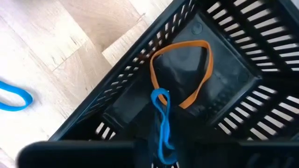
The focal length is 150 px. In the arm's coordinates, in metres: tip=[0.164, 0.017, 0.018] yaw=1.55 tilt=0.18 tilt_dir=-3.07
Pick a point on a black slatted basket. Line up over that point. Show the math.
Black slatted basket: at (243, 70)
Where the gripper would land: (160, 97)
Error right in the picture ≈ 0.074 m
Error up in the picture ≈ 0.025 m
Picture right, in the arm's axes = (cos(yaw), sin(yaw)) = (cos(1.55), sin(1.55)) = (0.021, 1.000)
Picture up, in the arm's axes = (-sin(yaw), cos(yaw)) = (-1.000, 0.021)
Move = error right * picture right + error up * picture up = 0.074 * (0.021, 1.000) + 0.025 * (-1.000, 0.021) = (-0.023, 0.075) m
Target = tip + move = (0.164, 0.017) + (-0.023, 0.075) = (0.141, 0.092) m
Length of the move = sqrt((-0.023)^2 + 0.075^2) = 0.078 m
Lined up to begin with (within 0.02 m)? 0.078 >= 0.02, so no
